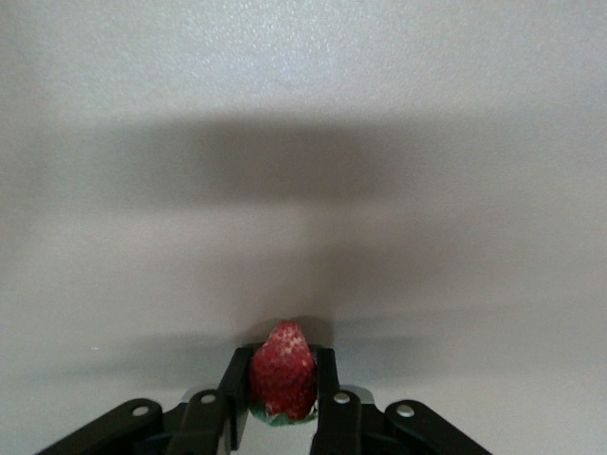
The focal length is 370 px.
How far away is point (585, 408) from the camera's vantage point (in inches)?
6.71

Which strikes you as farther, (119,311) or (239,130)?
(119,311)

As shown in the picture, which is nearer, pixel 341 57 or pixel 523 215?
pixel 341 57

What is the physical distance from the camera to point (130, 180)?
128 mm

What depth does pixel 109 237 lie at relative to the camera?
5.30 inches

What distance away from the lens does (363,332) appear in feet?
0.50

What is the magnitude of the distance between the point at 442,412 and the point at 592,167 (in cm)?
12.0

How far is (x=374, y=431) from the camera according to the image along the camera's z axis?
10.8 cm

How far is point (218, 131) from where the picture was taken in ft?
0.40

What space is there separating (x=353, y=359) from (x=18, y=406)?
148 millimetres

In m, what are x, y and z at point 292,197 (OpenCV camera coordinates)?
(-0.005, -0.012, 0.131)

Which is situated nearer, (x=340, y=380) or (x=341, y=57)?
(x=341, y=57)

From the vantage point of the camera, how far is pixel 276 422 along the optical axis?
0.425ft

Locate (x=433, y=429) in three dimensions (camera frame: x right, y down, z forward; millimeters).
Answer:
(35, 54, 100)

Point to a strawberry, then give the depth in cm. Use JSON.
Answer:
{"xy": [283, 368], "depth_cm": 13.1}

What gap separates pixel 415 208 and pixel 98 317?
0.13 meters

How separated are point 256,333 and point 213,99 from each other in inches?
3.59

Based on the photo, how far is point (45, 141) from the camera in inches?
4.81
